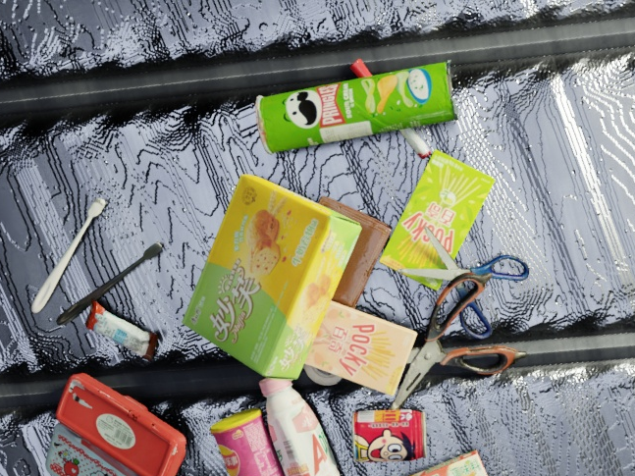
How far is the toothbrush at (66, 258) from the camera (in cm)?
118.1
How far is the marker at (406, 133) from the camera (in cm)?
111.6
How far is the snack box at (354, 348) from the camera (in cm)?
112.7
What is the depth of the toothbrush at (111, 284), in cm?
118.2
